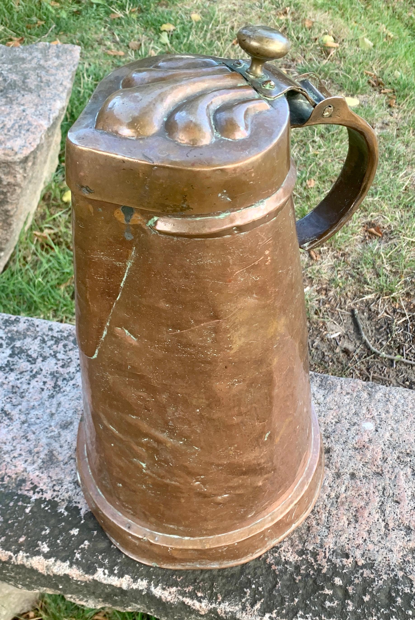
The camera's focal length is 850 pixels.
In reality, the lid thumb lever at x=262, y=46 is one inch wide.
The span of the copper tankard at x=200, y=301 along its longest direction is thirteen inches.
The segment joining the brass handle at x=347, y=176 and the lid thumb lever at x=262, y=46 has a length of six inches.
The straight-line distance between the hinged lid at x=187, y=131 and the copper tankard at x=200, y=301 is four inches.
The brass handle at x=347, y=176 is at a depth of twenty-three inches.
